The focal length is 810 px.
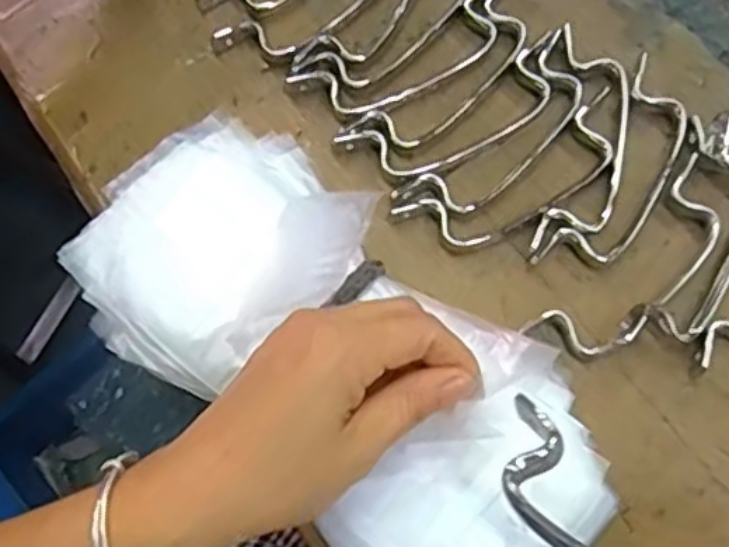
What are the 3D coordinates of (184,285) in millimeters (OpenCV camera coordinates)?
(-85, 5, 381)

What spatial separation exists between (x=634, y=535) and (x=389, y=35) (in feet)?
0.923

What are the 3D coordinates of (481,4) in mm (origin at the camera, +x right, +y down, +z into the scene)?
(64, -146, 433)

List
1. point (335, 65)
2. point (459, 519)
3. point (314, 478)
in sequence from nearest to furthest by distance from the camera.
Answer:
point (314, 478) → point (459, 519) → point (335, 65)

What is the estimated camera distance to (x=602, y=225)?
1.306ft

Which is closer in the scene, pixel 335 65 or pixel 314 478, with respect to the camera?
pixel 314 478

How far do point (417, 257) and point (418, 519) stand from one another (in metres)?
0.126

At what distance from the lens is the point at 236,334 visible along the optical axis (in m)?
0.370

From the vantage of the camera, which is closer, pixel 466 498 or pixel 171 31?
pixel 466 498

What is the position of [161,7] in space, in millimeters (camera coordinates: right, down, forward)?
(-118, -155, 468)

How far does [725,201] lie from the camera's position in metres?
0.404

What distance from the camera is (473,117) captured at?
42.5cm

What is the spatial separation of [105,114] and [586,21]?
272 millimetres

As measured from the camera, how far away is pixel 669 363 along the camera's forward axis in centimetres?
38.2

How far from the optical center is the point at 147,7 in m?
0.470

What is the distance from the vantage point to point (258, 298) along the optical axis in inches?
14.49

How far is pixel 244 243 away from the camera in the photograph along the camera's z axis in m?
0.382

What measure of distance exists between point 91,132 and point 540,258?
0.254m

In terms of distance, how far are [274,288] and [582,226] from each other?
15.5 cm

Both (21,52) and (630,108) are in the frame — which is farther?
(21,52)

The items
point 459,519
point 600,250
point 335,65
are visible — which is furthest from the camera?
point 335,65

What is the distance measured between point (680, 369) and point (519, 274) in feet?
0.286

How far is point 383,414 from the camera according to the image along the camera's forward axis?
1.028 feet
